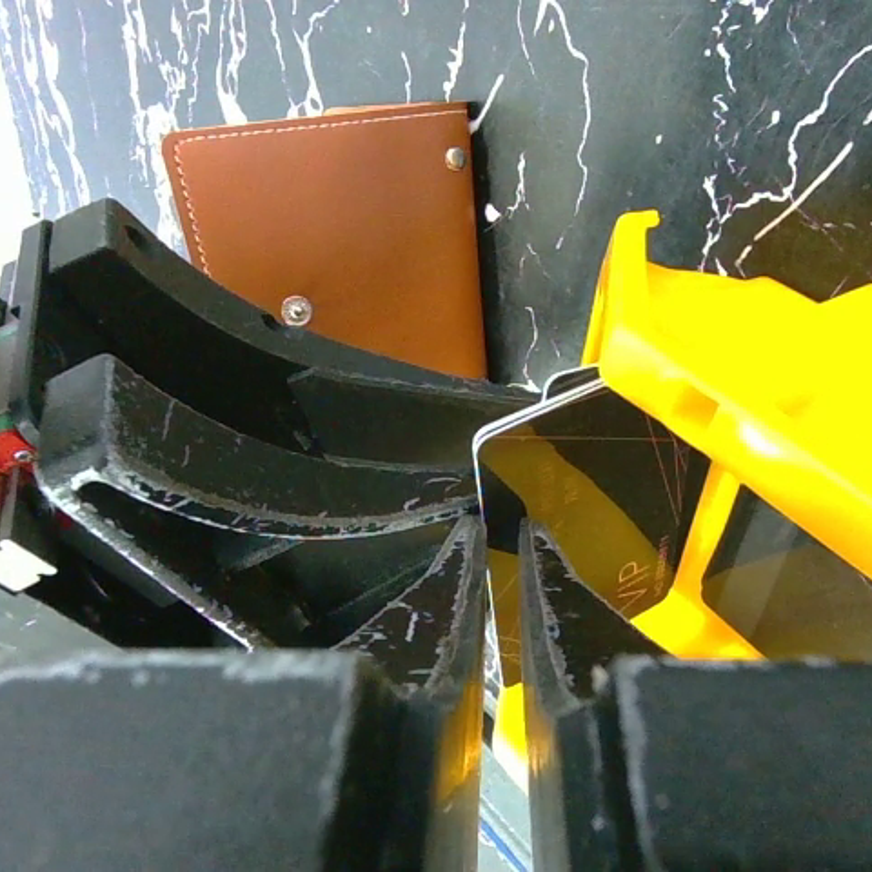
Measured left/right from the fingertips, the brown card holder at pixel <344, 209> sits 4.8 cm to the left.
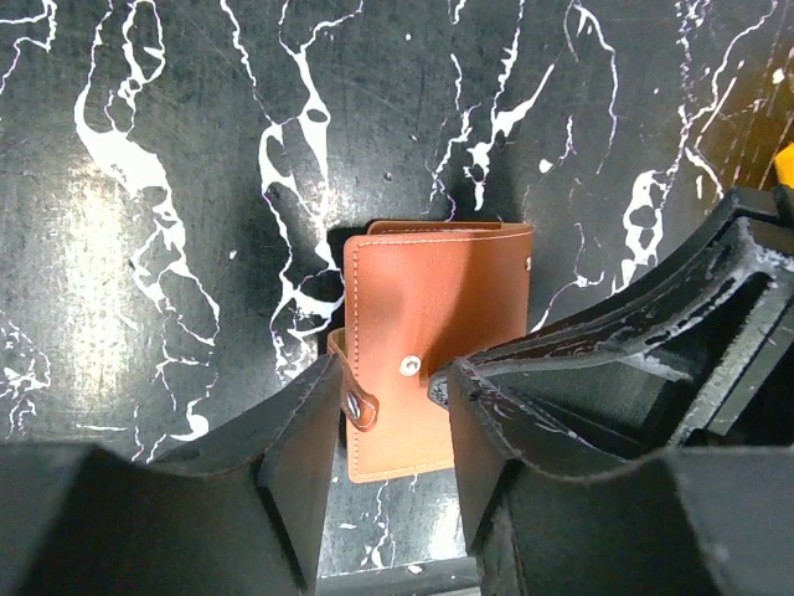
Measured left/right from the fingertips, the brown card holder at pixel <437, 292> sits 1.6 cm to the right.
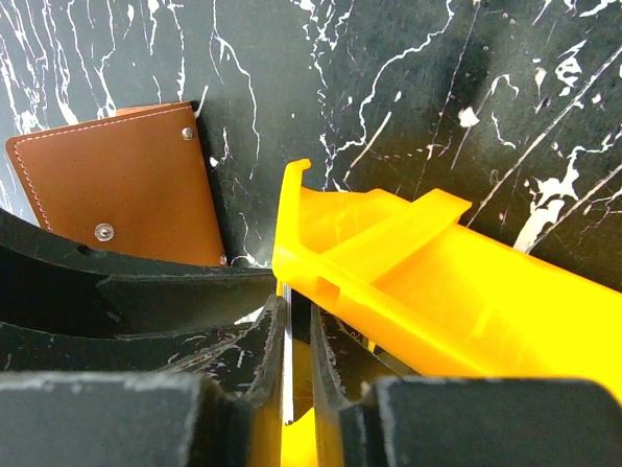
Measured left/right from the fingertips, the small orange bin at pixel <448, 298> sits 3.7 cm to the right.
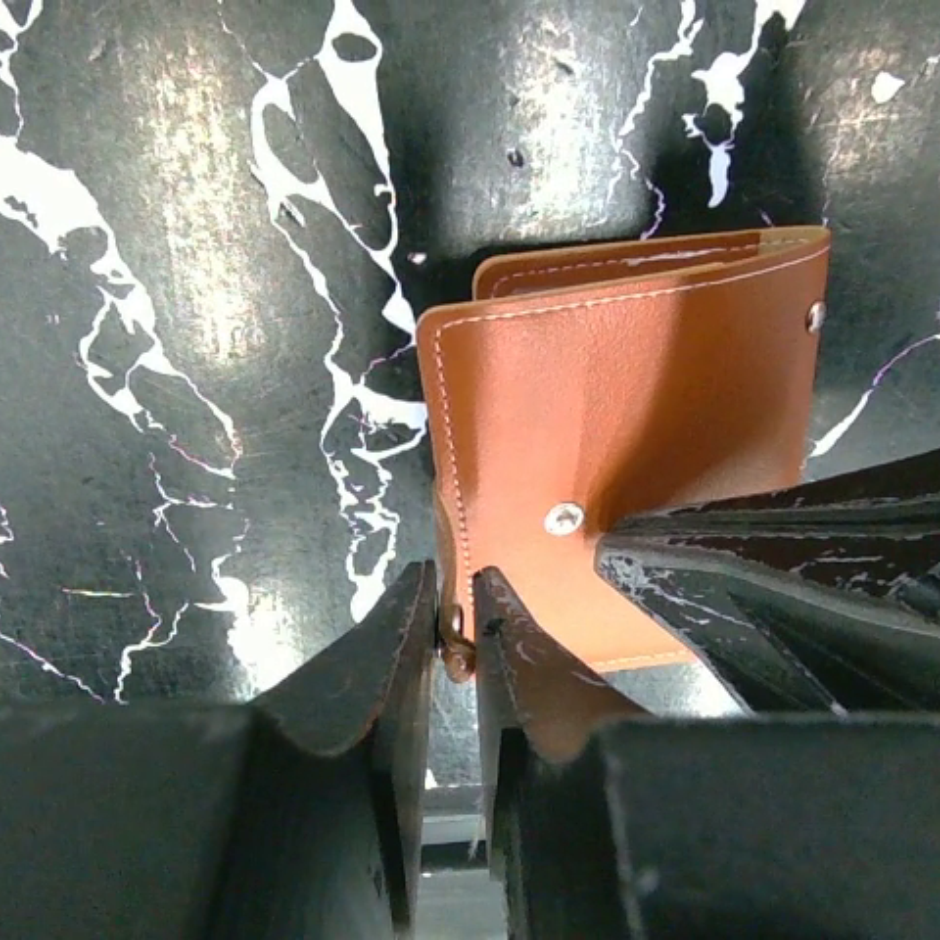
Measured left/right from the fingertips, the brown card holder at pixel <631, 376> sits 3.4 cm to the right.
